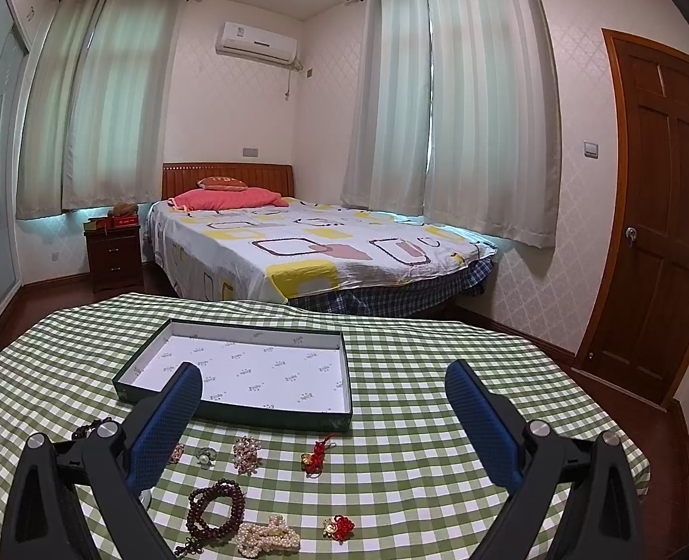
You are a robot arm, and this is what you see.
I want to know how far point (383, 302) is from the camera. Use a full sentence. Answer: Measured from the camera, point (383, 302) is 40.8 inches away.
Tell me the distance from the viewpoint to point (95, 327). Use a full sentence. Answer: In this image, the depth of point (95, 327) is roughly 18.5 inches.
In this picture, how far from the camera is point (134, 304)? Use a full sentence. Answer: Looking through the camera, point (134, 304) is about 23.3 inches away.
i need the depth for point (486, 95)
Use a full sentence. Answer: Point (486, 95) lies at roughly 54.3 inches from the camera.
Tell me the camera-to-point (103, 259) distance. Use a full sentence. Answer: The estimated depth of point (103, 259) from the camera is 65.8 inches.
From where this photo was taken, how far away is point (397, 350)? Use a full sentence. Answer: The z-distance from the camera to point (397, 350) is 21.6 inches.
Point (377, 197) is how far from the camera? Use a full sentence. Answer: Point (377, 197) is at a depth of 84.0 inches.
